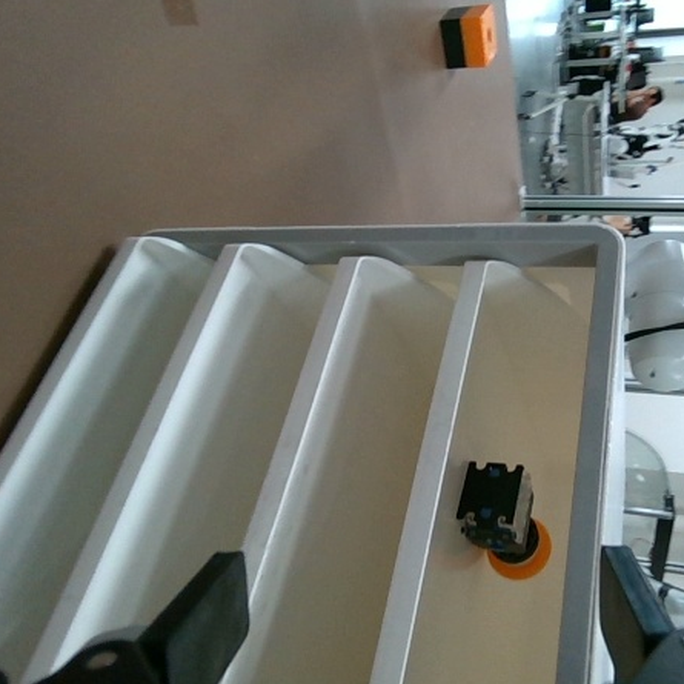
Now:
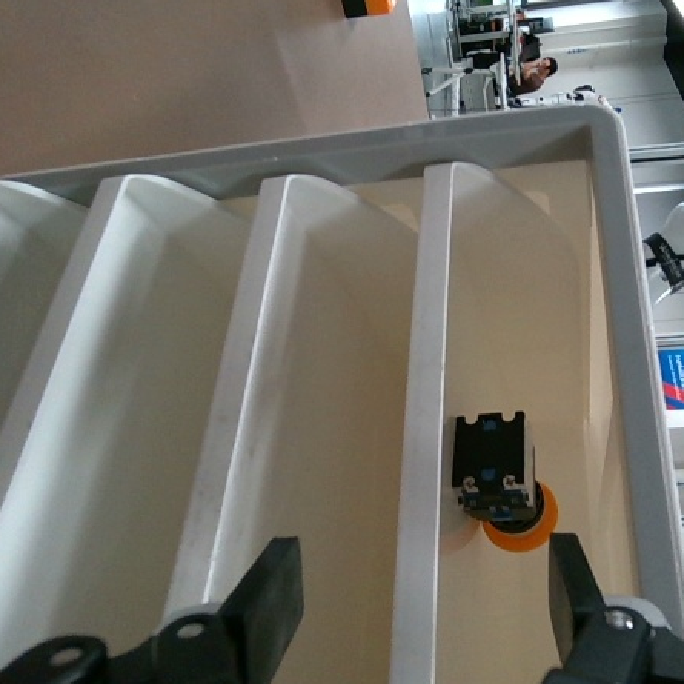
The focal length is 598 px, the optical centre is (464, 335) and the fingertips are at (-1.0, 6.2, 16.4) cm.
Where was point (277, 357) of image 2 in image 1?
[335, 396]
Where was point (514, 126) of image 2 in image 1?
[538, 238]
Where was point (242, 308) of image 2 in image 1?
[312, 359]
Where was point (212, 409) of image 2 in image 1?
[281, 436]
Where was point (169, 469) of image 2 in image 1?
[245, 470]
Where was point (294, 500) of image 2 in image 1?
[336, 506]
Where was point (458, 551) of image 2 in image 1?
[464, 569]
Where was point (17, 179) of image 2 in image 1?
[166, 234]
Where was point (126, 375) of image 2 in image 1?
[226, 395]
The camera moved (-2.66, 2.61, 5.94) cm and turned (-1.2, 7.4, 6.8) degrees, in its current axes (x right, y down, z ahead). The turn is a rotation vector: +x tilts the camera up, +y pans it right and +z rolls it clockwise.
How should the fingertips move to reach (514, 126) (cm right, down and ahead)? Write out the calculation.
Same point in image 1: (538, 238)
Lens distortion: small
Without the rotation = (538, 238) rotated by (1.2, -7.4, -6.8) degrees = (448, 222)
Shift in y = 222 - 126 = 96 px
Pixels from centre = 222 - 335 = -113 px
Depth = (focal length * move down - pixels from centre * move ahead) / shift = (598 * 2.61 - (-113) * 5.94) / 96 = (1560.78 - (-671.22)) / 96 = 2232 / 96 = 23.2 cm
Right of the camera = (x - centre x) * depth / focal length = (514 - 464) * 23.2 / 598 = 1.9 cm
Down from the camera = (y - centre y) * depth / focal length = (126 - 335) * 23.2 / 598 = -8.1 cm
Offset = (right, down, depth) - fingertips = (1.9, -8.1, 23.2) - (-1.0, 6.2, 16.4) = (2.9, -14.3, 6.8) cm
Between the fingers? no
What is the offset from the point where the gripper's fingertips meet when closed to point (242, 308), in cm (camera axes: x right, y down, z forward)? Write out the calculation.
Same point in image 1: (312, 359)
Lens distortion: small
Without the rotation = (312, 359) rotated by (1.2, -7.4, -6.8) degrees = (230, 370)
Shift in y = 370 - 308 = 62 px
Pixels from centre = 370 - 335 = 35 px
Depth = (focal length * move down - pixels from centre * move ahead) / shift = (598 * 2.61 - 35 * 5.94) / 62 = (1560.78 - 207.9) / 62 = 1352.88 / 62 = 21.8 cm
Right of the camera = (x - centre x) * depth / focal length = (242 - 464) * 21.8 / 598 = -8.1 cm
Down from the camera = (y - centre y) * depth / focal length = (308 - 335) * 21.8 / 598 = -1.0 cm
Offset = (right, down, depth) - fingertips = (-8.1, -1.0, 21.8) - (-1.0, 6.2, 16.4) = (-7.1, -7.2, 5.4) cm
Between the fingers? no
